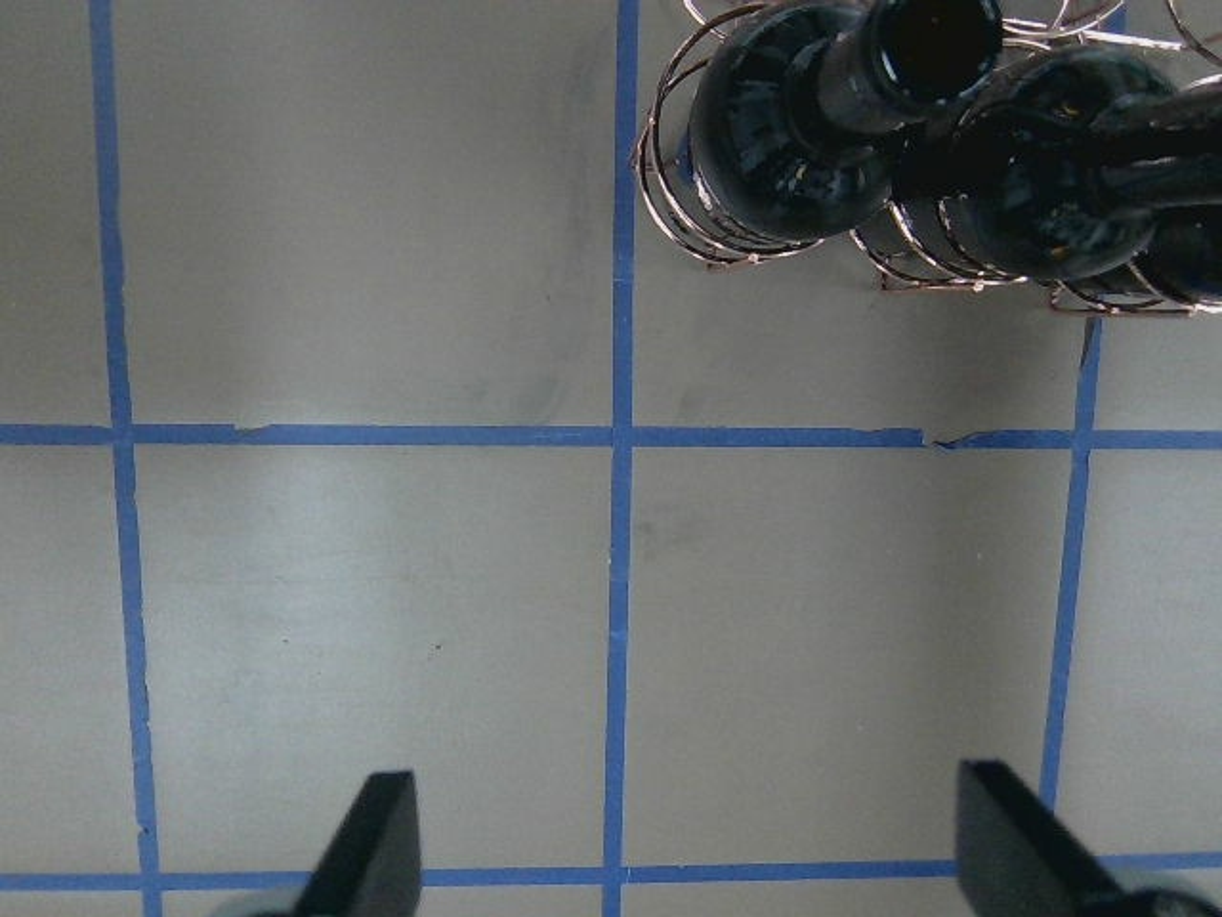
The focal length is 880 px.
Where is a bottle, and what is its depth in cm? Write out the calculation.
Location: (1054, 176)
Edge pixels: (1059, 52), (1059, 279)
Size in the image = 279 − 52 = 227 px
Physical size ≈ 7.0 cm
Distance = focal length × physical size / size in the image = 880 × 7.0 / 227 = 27.1 cm
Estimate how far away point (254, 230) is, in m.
0.417
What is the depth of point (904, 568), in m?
0.458
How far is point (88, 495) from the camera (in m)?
0.431
